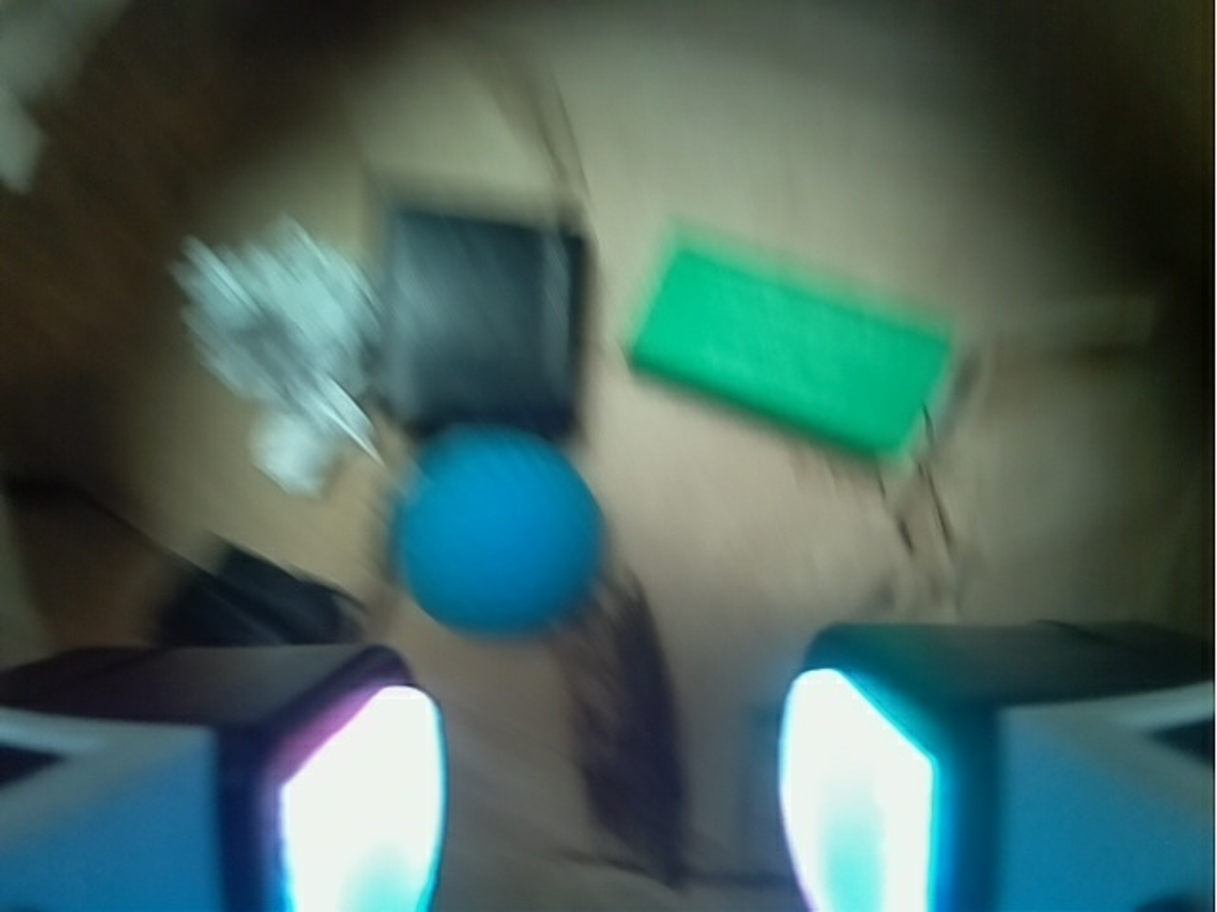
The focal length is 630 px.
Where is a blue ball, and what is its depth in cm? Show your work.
Location: (497, 527)
Edge pixels: (394, 531), (603, 531)
Span in pixels = 603 − 394 = 209 px
Real span ≈ 3.9 cm
Depth = focal length × real span / span in pixels = 630 × 3.9 / 209 = 11.8 cm
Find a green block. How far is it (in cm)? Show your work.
Location: (809, 352)
Edge pixels: (656, 293), (937, 401)
Span in pixels = √((937 − 656)² + (401 − 293)²) = 301 px
Real span ≈ 5.9 cm
Depth = focal length × real span / span in pixels = 630 × 5.9 / 301 = 12.3 cm
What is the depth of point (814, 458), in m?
0.135
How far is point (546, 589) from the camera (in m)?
0.114
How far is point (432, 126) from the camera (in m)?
0.149
